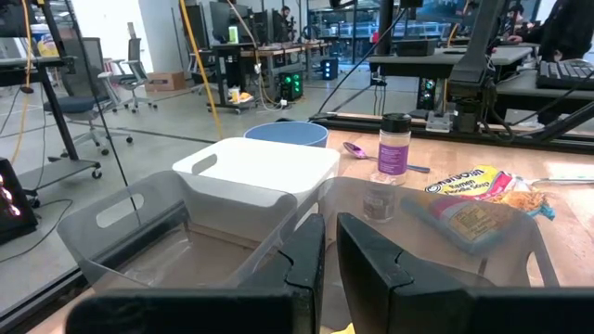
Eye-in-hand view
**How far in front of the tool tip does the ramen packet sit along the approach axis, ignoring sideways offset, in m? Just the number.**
0.258

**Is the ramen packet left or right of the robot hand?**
right

